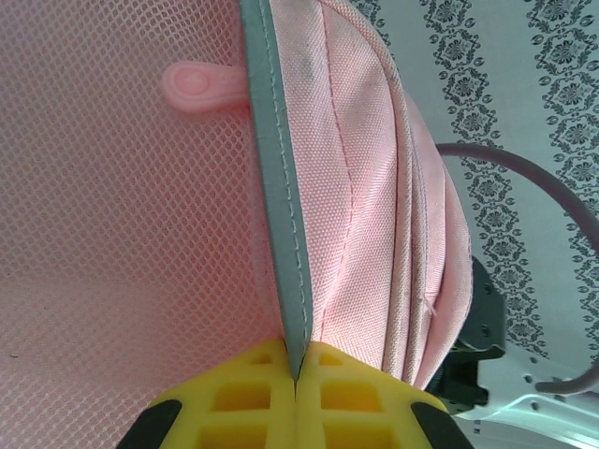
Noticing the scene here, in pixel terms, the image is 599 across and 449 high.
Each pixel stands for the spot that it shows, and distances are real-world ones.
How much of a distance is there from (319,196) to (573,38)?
1.956 feet

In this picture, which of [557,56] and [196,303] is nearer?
[196,303]

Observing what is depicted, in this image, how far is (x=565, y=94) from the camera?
1.746 ft

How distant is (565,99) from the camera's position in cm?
53.4

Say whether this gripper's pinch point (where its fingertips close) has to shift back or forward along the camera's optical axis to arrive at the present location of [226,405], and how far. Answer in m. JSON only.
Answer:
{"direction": "back", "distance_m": 0.023}

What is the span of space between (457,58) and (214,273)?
62.6cm

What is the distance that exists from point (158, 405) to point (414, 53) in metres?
0.686

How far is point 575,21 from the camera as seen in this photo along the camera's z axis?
49.5cm

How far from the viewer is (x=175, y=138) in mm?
115

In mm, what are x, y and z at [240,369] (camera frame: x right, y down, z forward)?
(-11, 29, 75)

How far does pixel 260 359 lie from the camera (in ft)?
0.264

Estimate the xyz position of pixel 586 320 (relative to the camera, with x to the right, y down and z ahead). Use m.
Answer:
(0.519, 0.164, 0.644)

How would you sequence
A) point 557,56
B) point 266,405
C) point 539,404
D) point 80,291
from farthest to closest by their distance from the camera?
1. point 557,56
2. point 539,404
3. point 80,291
4. point 266,405

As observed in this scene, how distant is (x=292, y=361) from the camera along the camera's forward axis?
78 millimetres

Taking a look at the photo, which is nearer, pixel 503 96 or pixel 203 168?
pixel 203 168

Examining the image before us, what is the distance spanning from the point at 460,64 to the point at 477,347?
0.530 m

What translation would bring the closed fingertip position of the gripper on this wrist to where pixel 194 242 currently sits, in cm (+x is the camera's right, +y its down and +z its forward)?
(-3.1, -3.0, 2.0)

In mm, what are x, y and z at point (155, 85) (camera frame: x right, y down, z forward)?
(-44, -45, 117)

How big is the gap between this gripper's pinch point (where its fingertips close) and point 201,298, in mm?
37

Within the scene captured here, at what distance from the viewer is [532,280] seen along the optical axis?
2.186ft

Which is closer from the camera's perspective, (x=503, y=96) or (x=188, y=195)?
(x=188, y=195)

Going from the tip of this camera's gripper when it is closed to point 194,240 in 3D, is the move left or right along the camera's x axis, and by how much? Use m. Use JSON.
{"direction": "left", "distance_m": 0.031}

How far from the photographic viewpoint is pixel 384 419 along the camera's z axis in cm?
5.9

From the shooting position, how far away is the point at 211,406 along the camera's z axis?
64 millimetres

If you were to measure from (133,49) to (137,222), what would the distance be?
0.056 metres

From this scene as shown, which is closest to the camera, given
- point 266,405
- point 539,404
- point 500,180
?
point 266,405

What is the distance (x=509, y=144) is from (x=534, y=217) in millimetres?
134
